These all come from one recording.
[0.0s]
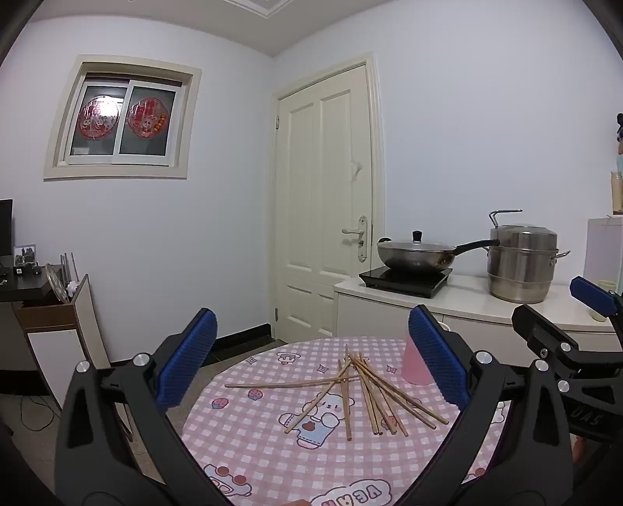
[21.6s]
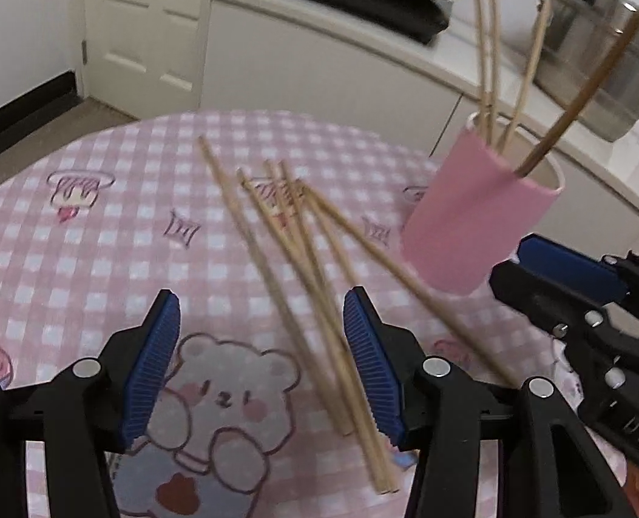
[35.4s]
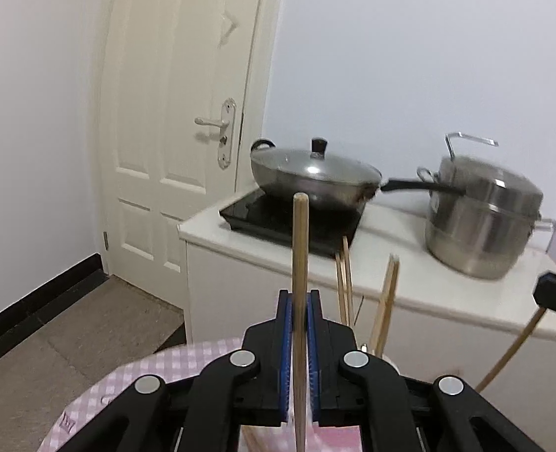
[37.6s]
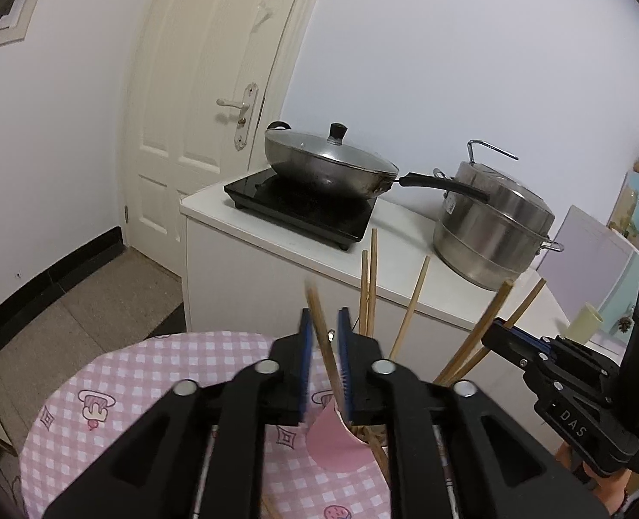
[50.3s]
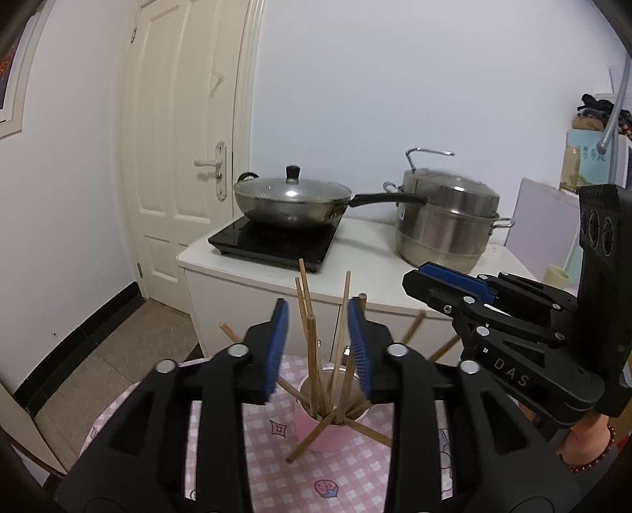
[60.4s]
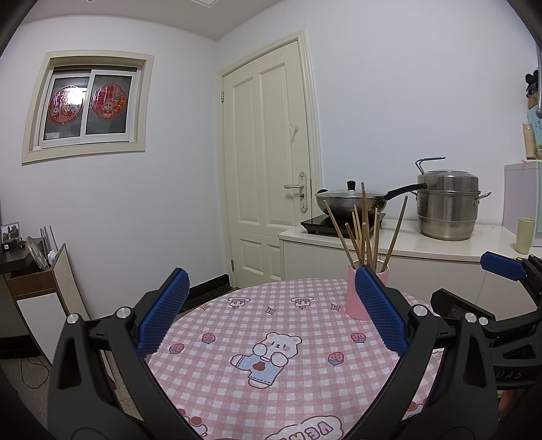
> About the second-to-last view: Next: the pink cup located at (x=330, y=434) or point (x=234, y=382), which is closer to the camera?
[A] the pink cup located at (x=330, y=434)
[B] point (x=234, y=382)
[B] point (x=234, y=382)
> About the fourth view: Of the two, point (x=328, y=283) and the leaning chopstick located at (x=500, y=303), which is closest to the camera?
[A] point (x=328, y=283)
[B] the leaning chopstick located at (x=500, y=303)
[B] the leaning chopstick located at (x=500, y=303)
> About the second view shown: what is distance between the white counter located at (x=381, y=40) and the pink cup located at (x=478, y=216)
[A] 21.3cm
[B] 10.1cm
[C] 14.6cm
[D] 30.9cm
[D] 30.9cm
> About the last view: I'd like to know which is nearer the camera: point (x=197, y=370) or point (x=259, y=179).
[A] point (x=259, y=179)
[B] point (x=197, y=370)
[B] point (x=197, y=370)
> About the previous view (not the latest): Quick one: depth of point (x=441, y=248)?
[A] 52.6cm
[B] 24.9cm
[A] 52.6cm
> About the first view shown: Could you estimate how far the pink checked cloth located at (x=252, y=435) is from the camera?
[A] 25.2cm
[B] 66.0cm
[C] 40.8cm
[A] 25.2cm
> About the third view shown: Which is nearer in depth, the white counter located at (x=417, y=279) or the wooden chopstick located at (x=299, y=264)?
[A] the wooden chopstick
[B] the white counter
[A] the wooden chopstick
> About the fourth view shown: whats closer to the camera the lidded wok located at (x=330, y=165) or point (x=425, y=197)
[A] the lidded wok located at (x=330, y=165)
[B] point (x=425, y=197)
[A] the lidded wok located at (x=330, y=165)
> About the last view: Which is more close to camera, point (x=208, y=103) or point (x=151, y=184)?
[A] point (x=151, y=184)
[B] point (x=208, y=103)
[A] point (x=151, y=184)
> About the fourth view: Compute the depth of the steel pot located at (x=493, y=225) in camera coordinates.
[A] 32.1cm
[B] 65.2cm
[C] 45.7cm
[C] 45.7cm
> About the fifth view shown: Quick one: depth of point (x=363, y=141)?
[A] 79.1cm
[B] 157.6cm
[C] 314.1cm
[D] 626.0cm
[A] 79.1cm
